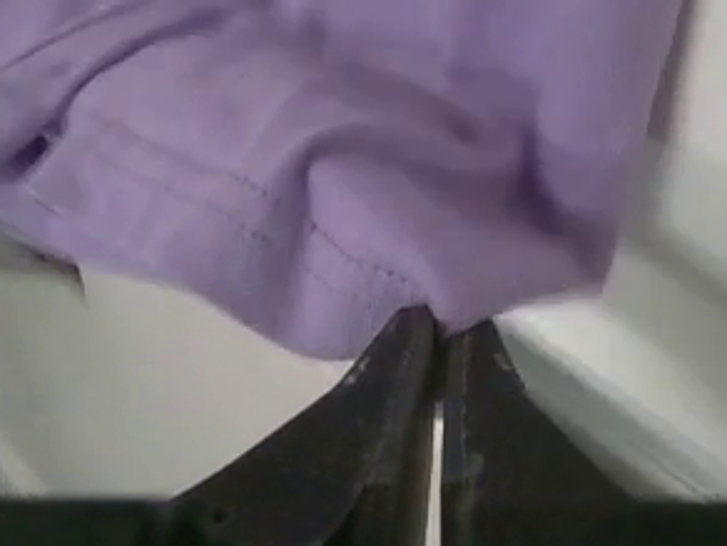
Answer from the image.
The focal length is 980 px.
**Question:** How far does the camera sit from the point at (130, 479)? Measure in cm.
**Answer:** 61.8 centimetres.

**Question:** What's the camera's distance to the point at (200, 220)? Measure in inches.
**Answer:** 7.9 inches.

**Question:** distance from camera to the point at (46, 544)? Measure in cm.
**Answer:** 3.6 centimetres.

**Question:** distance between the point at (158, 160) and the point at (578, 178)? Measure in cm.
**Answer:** 9.5 centimetres.

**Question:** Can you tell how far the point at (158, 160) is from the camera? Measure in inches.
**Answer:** 8.5 inches.

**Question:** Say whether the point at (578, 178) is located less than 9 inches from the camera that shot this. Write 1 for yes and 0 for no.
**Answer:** 1

